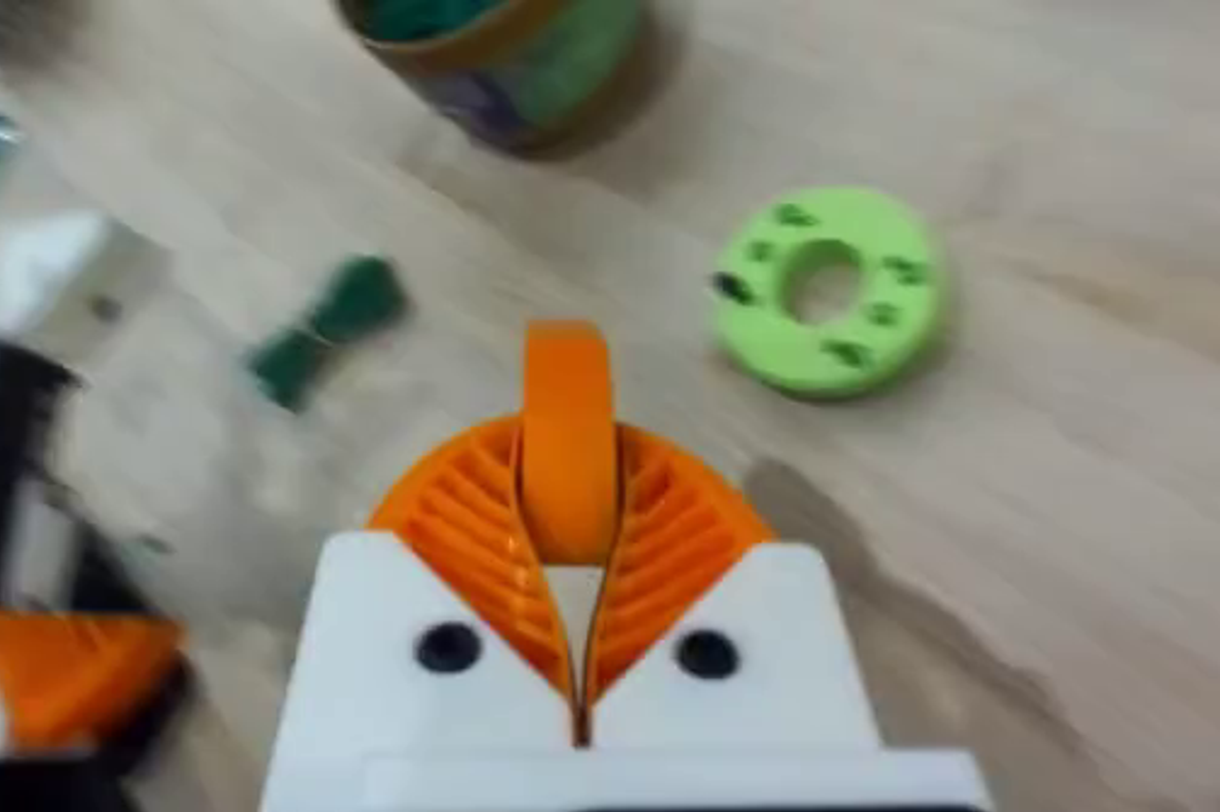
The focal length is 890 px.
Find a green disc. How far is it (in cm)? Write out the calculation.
Position in the image: (835, 359)
Edge pixels: (721, 293), (944, 293)
Apparent size = 944 - 721 = 223 px
True size ≈ 9.0 cm
Distance from the camera = focal length * true size / apparent size = 890 * 9.0 / 223 = 35.9 cm
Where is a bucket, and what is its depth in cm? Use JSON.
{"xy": [512, 73], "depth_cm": 39.8}
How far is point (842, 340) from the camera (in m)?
0.355
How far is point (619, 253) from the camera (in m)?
0.437
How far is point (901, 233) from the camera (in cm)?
36.2
